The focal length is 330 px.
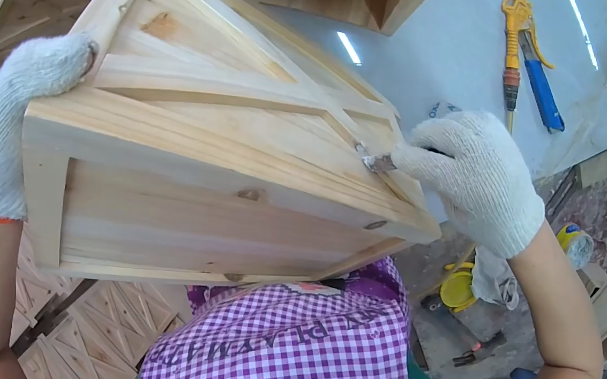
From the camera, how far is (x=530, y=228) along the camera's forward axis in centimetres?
23.1

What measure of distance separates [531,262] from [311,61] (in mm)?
293

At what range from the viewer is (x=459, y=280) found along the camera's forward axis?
57.1 centimetres

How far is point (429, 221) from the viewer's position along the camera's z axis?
0.334 m

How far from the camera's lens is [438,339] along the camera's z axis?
623 mm

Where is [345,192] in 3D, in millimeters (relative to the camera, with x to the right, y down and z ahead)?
(29, 2, 233)

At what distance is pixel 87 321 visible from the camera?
0.973 m

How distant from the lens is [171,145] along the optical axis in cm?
14.4

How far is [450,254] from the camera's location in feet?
1.799

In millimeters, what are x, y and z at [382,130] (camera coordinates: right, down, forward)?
(91, -69, 368)

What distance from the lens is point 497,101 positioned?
0.439 m

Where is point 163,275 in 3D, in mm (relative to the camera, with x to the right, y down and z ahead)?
(-146, 88, 313)

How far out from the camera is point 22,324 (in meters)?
0.712
